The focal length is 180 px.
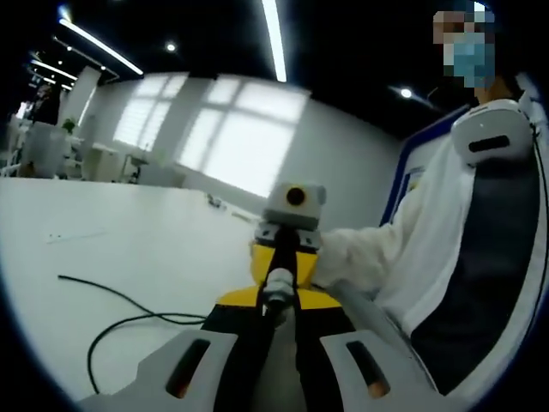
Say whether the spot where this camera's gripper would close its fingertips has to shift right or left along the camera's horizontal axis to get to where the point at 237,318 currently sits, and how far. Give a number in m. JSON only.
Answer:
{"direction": "left", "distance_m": 0.023}

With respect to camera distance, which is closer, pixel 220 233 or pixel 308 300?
pixel 308 300

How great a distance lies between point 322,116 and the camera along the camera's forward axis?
2.315 m

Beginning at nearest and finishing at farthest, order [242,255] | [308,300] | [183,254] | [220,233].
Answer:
[308,300] < [183,254] < [242,255] < [220,233]

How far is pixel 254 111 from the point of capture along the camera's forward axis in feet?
7.881

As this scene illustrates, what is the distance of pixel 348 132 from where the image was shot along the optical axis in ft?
7.508

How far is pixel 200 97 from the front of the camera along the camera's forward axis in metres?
2.444

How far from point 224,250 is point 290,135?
2041mm

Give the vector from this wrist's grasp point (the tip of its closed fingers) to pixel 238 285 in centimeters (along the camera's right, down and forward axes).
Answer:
(-12.9, 19.8, 43.4)

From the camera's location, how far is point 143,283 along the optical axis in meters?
0.331

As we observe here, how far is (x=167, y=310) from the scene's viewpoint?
0.984 feet

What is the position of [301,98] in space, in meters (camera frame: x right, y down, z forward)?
(0.362, -1.612, 2.332)

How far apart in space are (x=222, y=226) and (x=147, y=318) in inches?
35.27

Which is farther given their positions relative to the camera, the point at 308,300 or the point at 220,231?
the point at 220,231

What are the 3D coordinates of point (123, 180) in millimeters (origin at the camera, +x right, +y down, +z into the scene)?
(-2658, -460, 2298)

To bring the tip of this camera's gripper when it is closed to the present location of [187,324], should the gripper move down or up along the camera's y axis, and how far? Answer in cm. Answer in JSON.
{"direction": "down", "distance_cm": 18.9}

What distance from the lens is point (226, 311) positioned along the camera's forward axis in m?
0.079

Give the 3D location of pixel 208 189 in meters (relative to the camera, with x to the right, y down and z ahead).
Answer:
(-1.001, -0.263, 2.531)

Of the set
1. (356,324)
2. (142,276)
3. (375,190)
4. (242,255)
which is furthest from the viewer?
(375,190)

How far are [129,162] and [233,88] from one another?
2.160 m

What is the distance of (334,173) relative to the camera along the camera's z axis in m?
2.339

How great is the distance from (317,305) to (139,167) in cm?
322.6

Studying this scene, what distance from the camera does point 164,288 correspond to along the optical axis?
360mm

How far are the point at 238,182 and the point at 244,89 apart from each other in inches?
58.96

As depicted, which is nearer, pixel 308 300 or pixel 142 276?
pixel 308 300

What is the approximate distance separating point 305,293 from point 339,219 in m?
2.408

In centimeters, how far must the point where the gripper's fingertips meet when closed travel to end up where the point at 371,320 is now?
18.5
